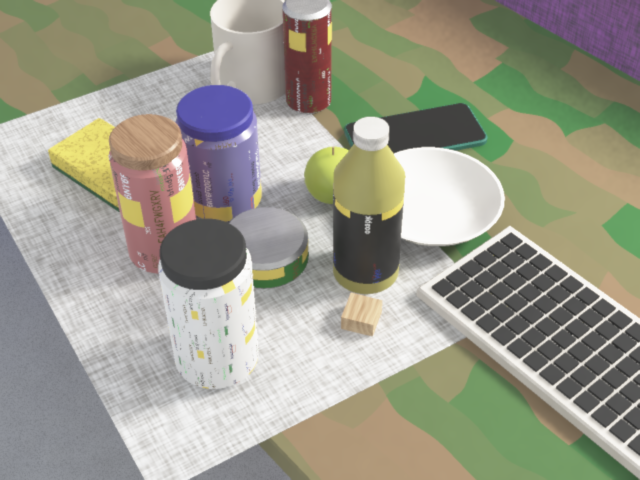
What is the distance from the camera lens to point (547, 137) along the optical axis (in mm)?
1112

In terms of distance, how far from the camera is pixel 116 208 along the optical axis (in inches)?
40.52

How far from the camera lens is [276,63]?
1.129 m

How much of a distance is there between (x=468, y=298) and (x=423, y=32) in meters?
0.463

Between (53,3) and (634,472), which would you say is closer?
(634,472)

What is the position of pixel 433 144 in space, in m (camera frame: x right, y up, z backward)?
(0.125, 0.105, -1.092)

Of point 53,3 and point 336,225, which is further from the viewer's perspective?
point 53,3

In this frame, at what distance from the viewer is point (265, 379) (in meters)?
0.881

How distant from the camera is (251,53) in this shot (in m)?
1.106

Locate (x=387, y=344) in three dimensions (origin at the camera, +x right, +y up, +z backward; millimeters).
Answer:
(62, -96, -908)

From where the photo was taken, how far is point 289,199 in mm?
1044

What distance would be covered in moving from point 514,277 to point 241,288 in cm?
28.8

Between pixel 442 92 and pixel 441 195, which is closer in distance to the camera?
pixel 441 195

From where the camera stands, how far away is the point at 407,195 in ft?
3.415

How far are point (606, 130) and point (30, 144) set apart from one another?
0.649 meters

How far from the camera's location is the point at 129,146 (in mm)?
873

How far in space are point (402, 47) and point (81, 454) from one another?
0.821 metres
